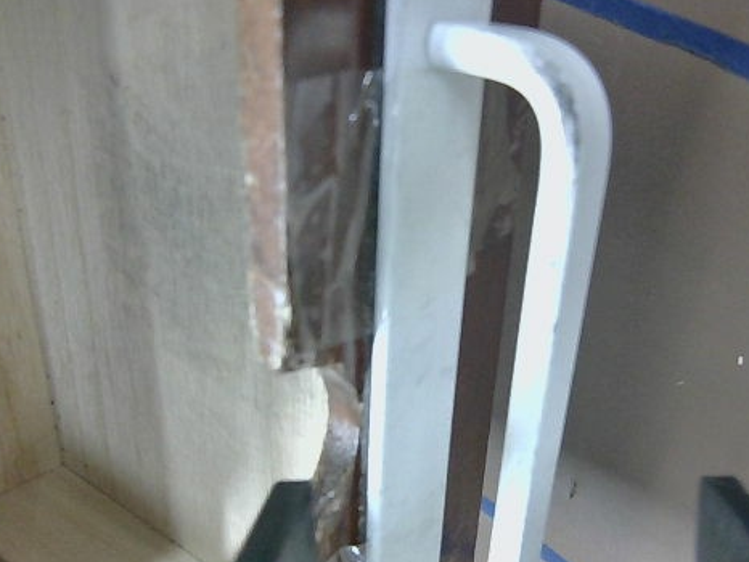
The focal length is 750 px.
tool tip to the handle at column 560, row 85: 8.7 centimeters
